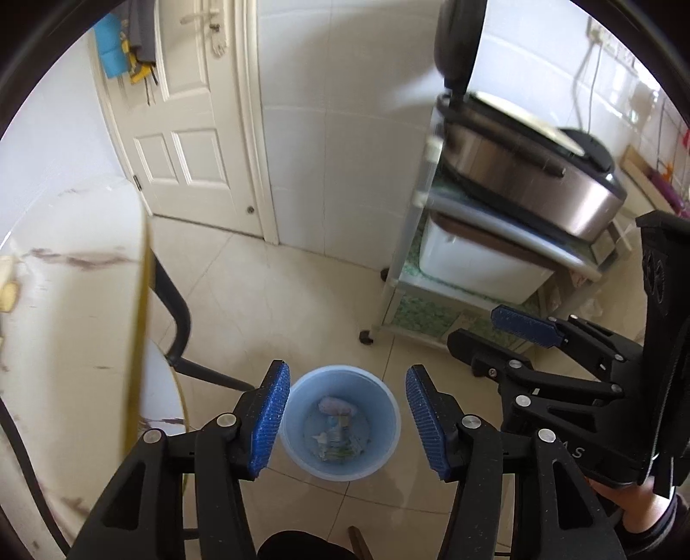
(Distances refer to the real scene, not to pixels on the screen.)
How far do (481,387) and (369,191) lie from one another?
73.5 cm

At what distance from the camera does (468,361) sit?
0.460 feet

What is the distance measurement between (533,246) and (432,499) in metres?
0.721

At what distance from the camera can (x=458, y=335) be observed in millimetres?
151

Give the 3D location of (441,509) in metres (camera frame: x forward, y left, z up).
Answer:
(0.589, -0.283, -0.621)

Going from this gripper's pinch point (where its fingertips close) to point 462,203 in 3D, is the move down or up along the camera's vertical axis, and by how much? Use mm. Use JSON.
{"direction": "up", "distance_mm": 191}

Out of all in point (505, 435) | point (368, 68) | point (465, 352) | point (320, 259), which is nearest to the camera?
point (505, 435)

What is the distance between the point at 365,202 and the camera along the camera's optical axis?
2.639ft

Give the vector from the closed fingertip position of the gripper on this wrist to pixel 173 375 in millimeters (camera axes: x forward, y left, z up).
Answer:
(196, 251, -74)

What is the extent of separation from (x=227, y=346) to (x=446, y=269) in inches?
28.34

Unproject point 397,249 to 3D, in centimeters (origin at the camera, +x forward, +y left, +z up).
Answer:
(50.2, -9.7, 9.7)

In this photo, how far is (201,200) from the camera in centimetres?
103.2

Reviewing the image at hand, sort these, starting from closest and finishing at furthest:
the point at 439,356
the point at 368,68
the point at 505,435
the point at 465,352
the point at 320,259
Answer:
the point at 505,435 → the point at 465,352 → the point at 368,68 → the point at 439,356 → the point at 320,259

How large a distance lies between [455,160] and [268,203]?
74.7cm

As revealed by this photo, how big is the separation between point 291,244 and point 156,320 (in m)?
0.638

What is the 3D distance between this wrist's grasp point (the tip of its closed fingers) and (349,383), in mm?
507

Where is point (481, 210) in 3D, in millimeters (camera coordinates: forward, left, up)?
(385, -220, 146)

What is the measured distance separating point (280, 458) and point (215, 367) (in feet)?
1.187

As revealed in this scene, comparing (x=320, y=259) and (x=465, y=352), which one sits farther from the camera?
(x=320, y=259)

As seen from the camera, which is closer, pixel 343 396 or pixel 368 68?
pixel 368 68

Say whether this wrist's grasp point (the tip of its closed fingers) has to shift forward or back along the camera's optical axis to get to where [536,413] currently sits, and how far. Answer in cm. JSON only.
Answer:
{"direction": "back", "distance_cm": 5.0}

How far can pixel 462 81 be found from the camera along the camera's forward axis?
9.81 inches

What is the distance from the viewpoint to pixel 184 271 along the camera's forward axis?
3.294 ft

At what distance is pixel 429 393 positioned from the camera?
0.302ft

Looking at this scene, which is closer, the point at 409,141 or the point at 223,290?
the point at 409,141

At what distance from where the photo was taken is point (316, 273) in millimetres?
1035

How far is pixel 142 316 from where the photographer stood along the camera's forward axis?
118 mm
